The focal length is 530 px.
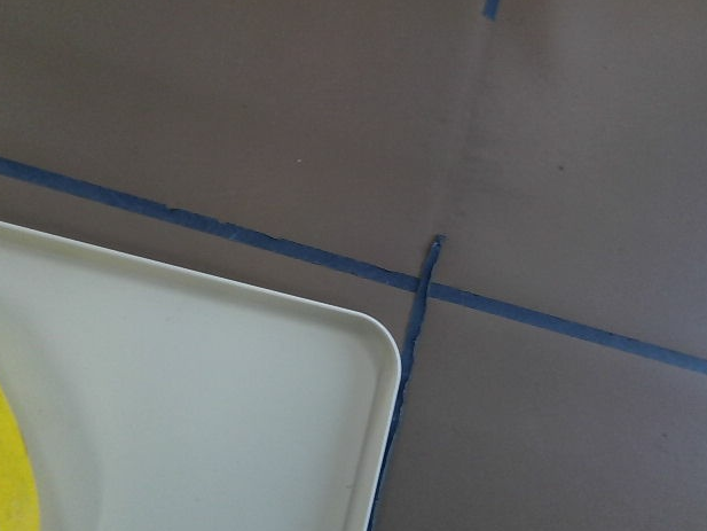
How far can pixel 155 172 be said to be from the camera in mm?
326

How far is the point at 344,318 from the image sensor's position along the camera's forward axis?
0.33 m

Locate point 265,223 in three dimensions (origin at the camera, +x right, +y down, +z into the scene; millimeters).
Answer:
(-55, -26, 333)

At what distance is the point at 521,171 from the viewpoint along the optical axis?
0.37 metres

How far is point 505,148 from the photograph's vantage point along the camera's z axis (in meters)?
0.37

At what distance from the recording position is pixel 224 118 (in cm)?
34.0

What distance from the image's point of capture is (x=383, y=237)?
0.35 m

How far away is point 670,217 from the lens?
39.1cm

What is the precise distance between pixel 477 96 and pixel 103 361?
0.30 m

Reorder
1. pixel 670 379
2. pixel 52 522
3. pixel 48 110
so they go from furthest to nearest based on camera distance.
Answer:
1. pixel 670 379
2. pixel 48 110
3. pixel 52 522

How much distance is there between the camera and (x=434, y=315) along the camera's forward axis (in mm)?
344

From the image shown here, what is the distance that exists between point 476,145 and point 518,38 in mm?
94

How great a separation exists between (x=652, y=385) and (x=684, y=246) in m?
0.11

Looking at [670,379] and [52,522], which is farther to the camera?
[670,379]

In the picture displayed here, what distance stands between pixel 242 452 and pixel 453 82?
281 millimetres

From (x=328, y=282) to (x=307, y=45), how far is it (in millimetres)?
161

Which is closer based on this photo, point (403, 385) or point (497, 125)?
point (403, 385)

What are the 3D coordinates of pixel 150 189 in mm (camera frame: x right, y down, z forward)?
(-123, -46, 324)

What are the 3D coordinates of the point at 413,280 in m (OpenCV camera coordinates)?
(0.039, 0.010, 0.345)

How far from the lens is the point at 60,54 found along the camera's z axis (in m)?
0.33

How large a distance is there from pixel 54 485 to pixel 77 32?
0.876 ft

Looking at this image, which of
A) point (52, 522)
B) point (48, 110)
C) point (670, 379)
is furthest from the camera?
point (670, 379)

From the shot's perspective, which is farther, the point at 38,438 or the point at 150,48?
the point at 150,48
